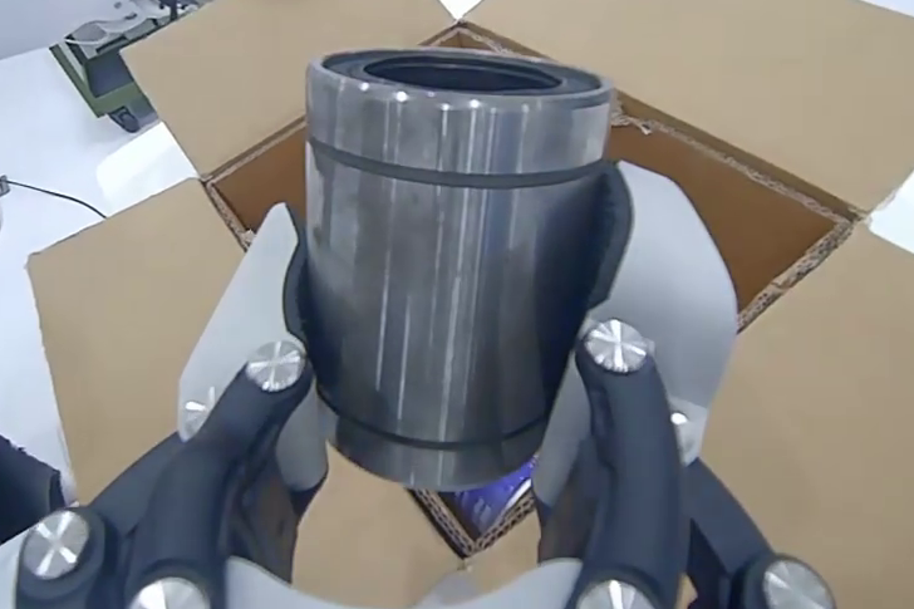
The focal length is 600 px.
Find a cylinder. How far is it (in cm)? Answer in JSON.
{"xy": [455, 173], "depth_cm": 7.9}
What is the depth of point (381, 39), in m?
0.472
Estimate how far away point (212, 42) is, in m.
0.491
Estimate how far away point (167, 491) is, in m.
0.072
